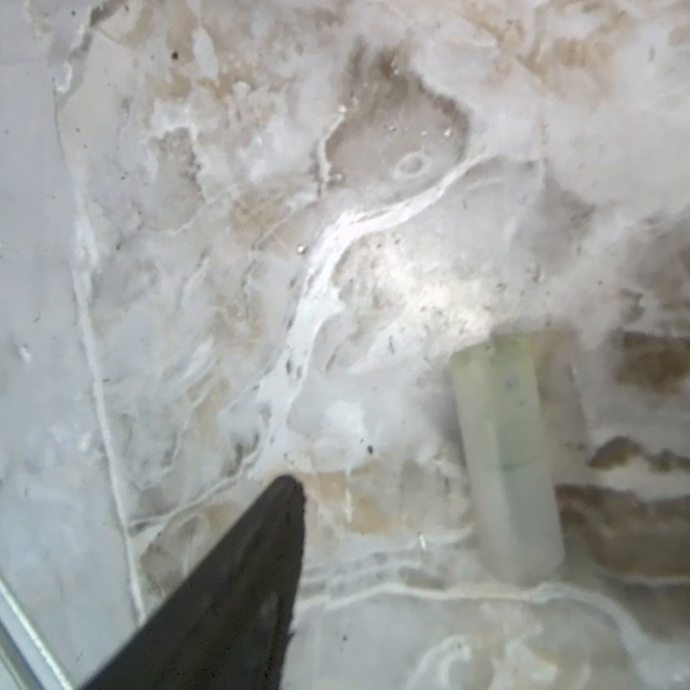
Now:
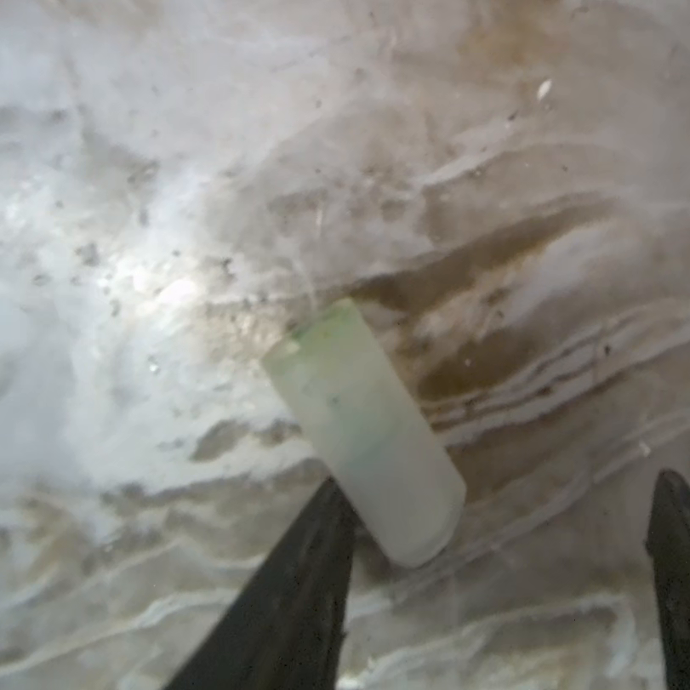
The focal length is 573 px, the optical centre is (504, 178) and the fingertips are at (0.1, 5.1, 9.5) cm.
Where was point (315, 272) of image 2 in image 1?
out of view
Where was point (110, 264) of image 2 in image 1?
[550, 283]
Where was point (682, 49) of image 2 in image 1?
out of view
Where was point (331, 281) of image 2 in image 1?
out of view
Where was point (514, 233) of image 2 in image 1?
out of view
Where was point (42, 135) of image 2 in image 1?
[518, 179]
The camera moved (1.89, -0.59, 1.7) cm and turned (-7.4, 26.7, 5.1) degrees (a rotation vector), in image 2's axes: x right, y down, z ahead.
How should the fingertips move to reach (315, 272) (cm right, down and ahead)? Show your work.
Same point in image 1: out of view, so can't triangulate
Depth by eye ≈ 9.1 cm
Right of the camera = (x − centre x) × depth ÷ focal length = (315 − 504) × 9.1 ÷ 573 = -3.0 cm
Down from the camera = (y − centre y) × depth ÷ focal length = (272 − 178) × 9.1 ÷ 573 = 1.5 cm
Offset = (right, down, depth) − fingertips = (-3.0, 1.5, 9.1) − (0.1, 5.1, 9.5) = (-3.1, -3.6, -0.4) cm
Is that point where the fingertips would close? no
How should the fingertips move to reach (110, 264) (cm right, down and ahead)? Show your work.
Same point in image 1: (550, 283)
Lens distortion: small
Without the rotation = (550, 283) rotated by (7.4, -26.7, -5.1) degrees = (279, 219)
Parallax in x = 279 − 110 = 169 px
Pixels from centre = 279 − 504 = -225 px
Depth = (focal length × move right − pixels from centre × move ahead) ÷ parallax = (573 × 1.89 − (-225) × 1.7) ÷ 169 = (1082.97 − (-382.5)) ÷ 169 = 1465.47 ÷ 169 = 8.7 cm
Right of the camera = (x − centre x) × depth ÷ focal length = (110 − 504) × 8.7 ÷ 573 = -6.0 cm
Down from the camera = (y − centre y) × depth ÷ focal length = (264 − 178) × 8.7 ÷ 573 = 1.3 cm
Offset = (right, down, depth) − fingertips = (-6.0, 1.3, 8.7) − (0.1, 5.1, 9.5) = (-6.1, -3.8, -0.8) cm
Is that point where the fingertips would close? no
